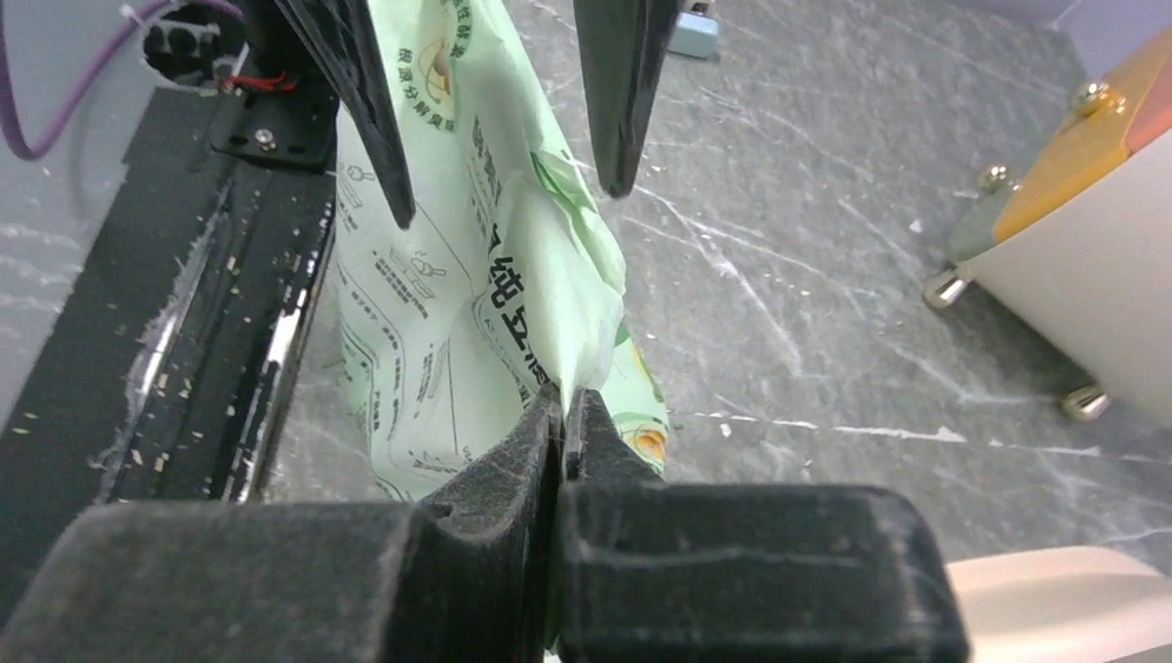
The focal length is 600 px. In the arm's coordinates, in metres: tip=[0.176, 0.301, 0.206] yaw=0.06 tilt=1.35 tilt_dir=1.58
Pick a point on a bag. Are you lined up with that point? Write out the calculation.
Bag: pixel (506, 263)
Going straight down, the gripper lands at: (503, 528)
Offset right in the image ≈ -0.020 m
Offset up in the image ≈ 0.039 m
Image right, in the arm's axes = (cos(yaw), sin(yaw)) = (cos(0.06), sin(0.06)) = (0.998, 0.060)
Image up, in the arm's axes = (-sin(yaw), cos(yaw)) = (-0.060, 0.998)
Move = offset right * image right + offset up * image up = -0.020 * (0.998, 0.060) + 0.039 * (-0.060, 0.998) = (-0.022, 0.038) m
Goal = tip + move = (0.176, 0.301) + (-0.022, 0.038) = (0.154, 0.339) m
Distance to move = sqrt((-0.022)^2 + 0.038^2) = 0.044 m
Lined up (within 0.02 m)? 0.044 >= 0.02, so no
